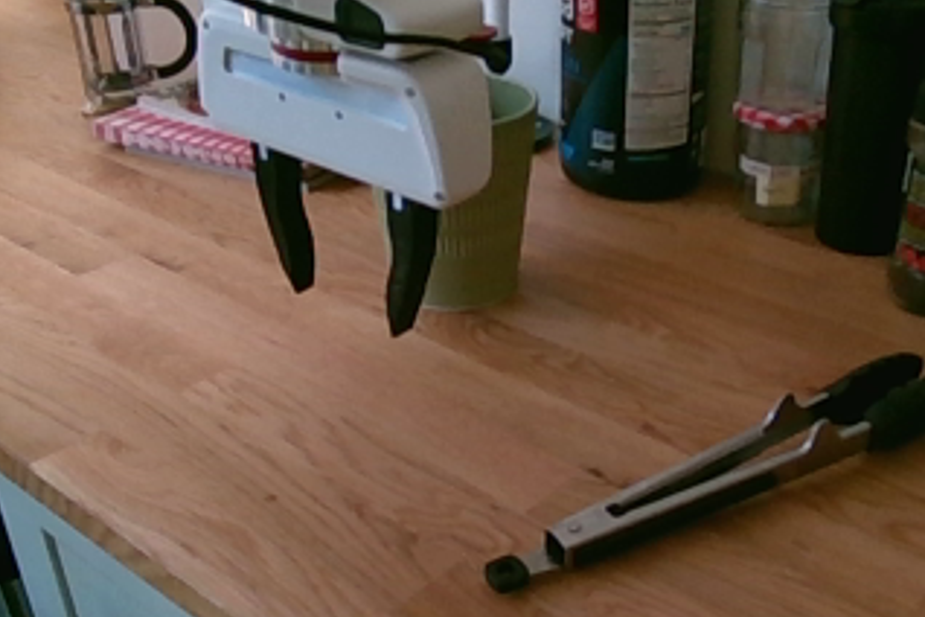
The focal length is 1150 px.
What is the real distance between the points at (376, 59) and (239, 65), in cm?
12.6
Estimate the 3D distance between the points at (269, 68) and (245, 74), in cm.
1.9
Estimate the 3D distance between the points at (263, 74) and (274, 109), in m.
0.020
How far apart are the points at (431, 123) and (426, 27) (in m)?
0.046
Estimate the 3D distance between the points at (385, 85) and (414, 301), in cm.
13.4
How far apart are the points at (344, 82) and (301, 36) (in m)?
0.037
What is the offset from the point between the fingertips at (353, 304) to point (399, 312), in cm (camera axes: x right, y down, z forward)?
3.4, 0.8, -4.0
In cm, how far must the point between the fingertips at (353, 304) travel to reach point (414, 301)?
5.3
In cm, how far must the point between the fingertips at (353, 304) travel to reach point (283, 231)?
6.0
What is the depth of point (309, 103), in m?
0.623
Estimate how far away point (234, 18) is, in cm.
63.3
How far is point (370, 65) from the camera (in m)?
0.570
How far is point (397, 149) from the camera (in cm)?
59.7
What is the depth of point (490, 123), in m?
0.595
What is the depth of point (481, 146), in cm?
59.4
